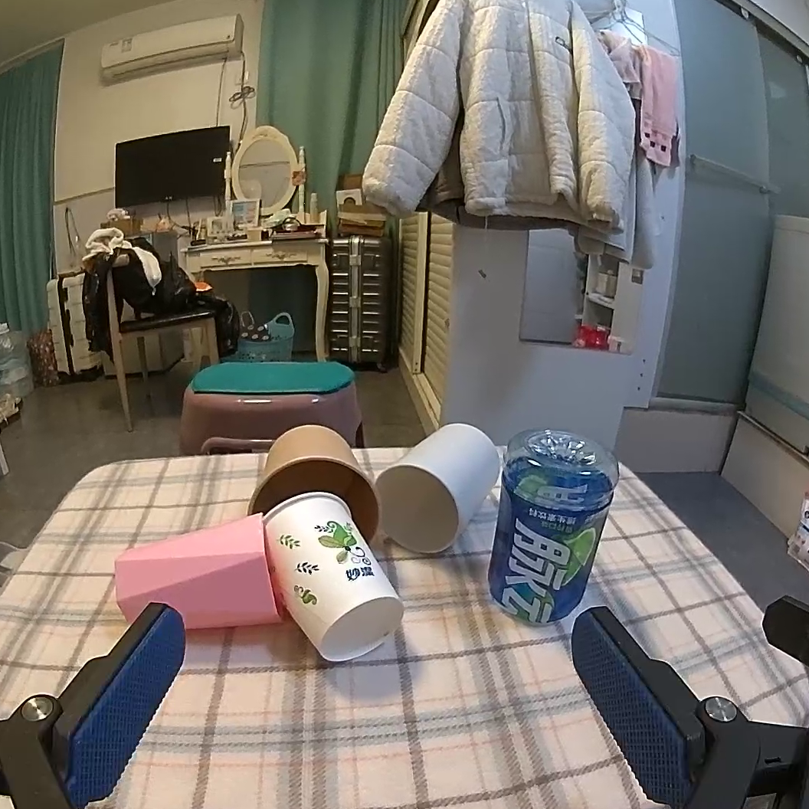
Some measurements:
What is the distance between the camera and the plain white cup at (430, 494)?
32.2cm.

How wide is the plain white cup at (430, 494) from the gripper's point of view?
6.4cm.

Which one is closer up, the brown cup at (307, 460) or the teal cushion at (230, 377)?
The brown cup.

